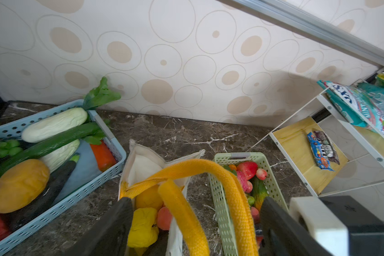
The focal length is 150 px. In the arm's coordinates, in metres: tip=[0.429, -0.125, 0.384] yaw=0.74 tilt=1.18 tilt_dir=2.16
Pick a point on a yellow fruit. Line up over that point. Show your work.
Yellow fruit: at (145, 226)
Where the gripper would land: (146, 240)
Offset right in the picture ~ -0.007 m
Offset up in the picture ~ 0.020 m
Picture right, in the arm's axes = (cos(yaw), sin(yaw)) = (cos(0.74), sin(0.74)) = (0.738, 0.674)
Picture up, in the arm's axes = (-sin(yaw), cos(yaw)) = (-0.674, 0.738)
Move = offset right * picture right + offset up * picture up = -0.007 * (0.738, 0.674) + 0.020 * (-0.674, 0.738) = (-0.019, 0.010) m
Goal = tip + move = (0.429, -0.125) + (-0.019, 0.010) = (0.410, -0.115) m
Length of the move = sqrt((-0.019)**2 + 0.010**2) = 0.021 m
Lined up before moving (within 0.02 m)? 0.021 >= 0.02, so no
